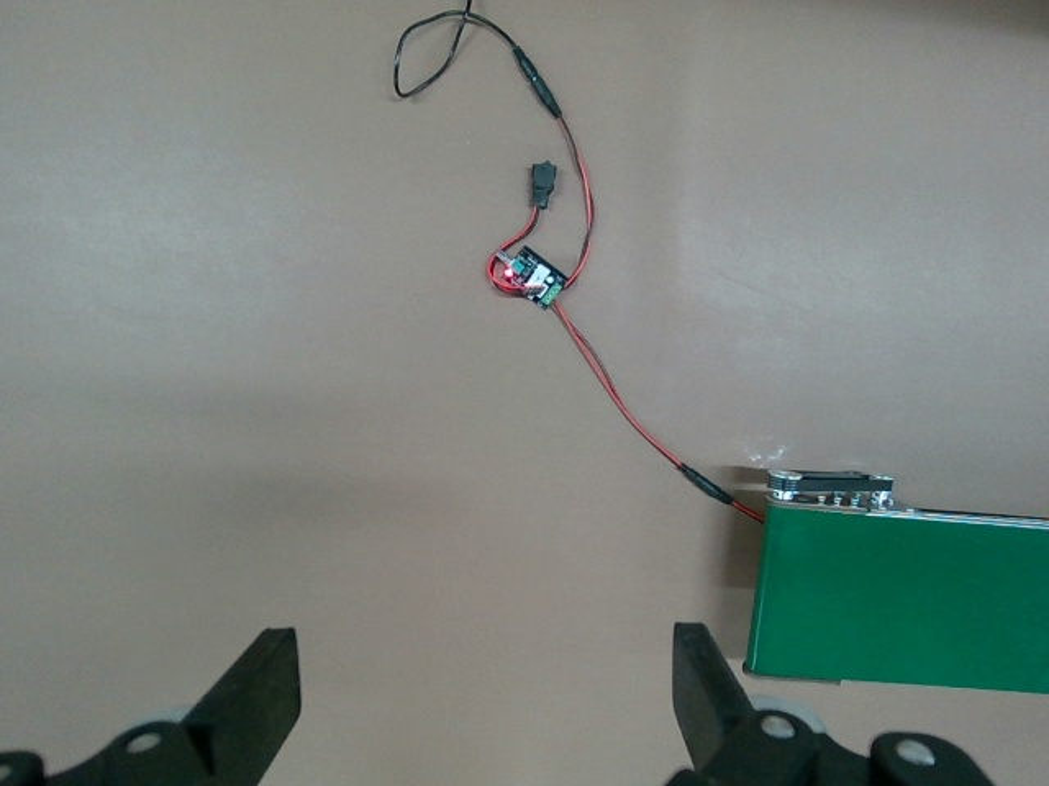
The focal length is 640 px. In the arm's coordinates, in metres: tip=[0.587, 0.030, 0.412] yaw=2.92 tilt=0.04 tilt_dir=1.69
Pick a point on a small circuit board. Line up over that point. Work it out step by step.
Small circuit board: pixel (533, 274)
Going straight down, the gripper lands at: (512, 410)
Error right in the image ≈ 0.022 m
Error up in the image ≈ 0.121 m
Image right, in the arm's axes = (cos(yaw), sin(yaw)) = (cos(2.92), sin(2.92)) = (-0.976, 0.220)
Image up, in the arm's axes = (-sin(yaw), cos(yaw)) = (-0.220, -0.976)
Move = error right × image right + error up × image up = 0.022 × (-0.976, 0.220) + 0.121 × (-0.220, -0.976) = (-0.048, -0.113) m
Target = tip + move = (0.587, 0.030) + (-0.048, -0.113) = (0.539, -0.083) m
Distance to move = √((-0.048)² + (-0.113)²) = 0.123 m
Lined up before the move (within 0.02 m)? 0.123 ≥ 0.02, so no
